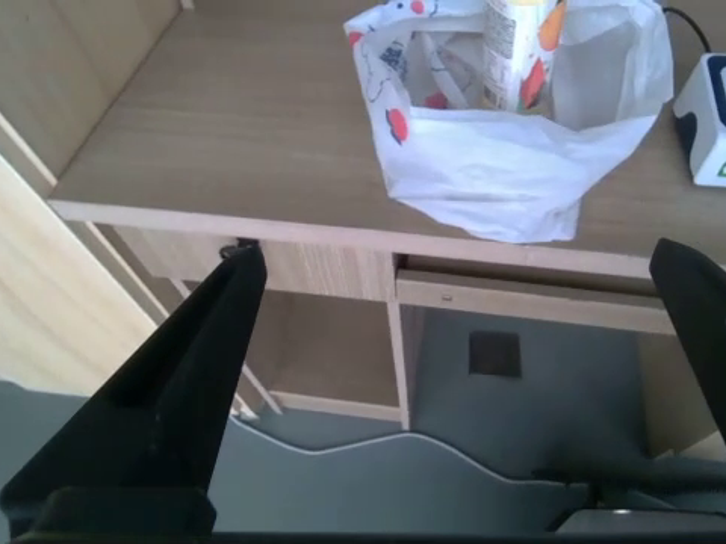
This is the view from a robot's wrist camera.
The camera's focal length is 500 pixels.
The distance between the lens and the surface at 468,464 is 0.986 metres.
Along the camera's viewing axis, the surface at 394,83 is 0.395 metres out.
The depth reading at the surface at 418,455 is 1.007 metres.
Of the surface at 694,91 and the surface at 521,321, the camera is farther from the surface at 521,321.
